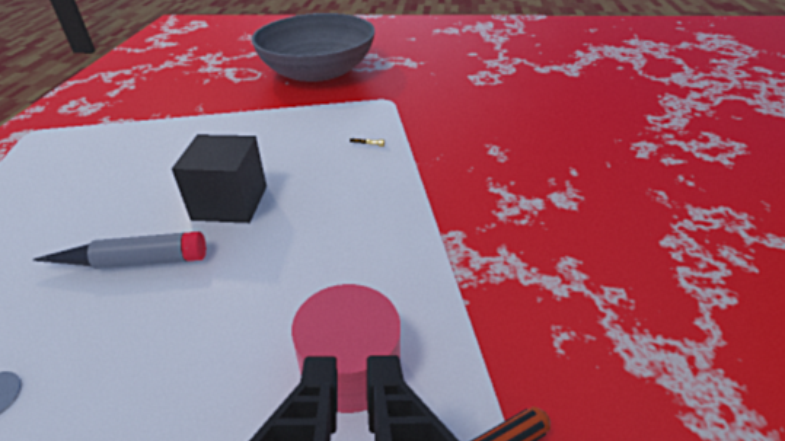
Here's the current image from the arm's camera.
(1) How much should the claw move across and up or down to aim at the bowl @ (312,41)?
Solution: 0.039 m to the left, 0.145 m up
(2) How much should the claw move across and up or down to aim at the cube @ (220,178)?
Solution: 0.075 m to the left, 0.037 m up
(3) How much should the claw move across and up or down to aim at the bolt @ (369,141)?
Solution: 0.014 m to the right, 0.052 m up
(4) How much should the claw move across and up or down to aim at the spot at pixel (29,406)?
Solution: 0.141 m to the left, 0.051 m down
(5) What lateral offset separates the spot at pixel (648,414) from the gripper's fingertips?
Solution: 0.122 m to the right
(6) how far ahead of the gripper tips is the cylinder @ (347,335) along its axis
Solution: 0.051 m
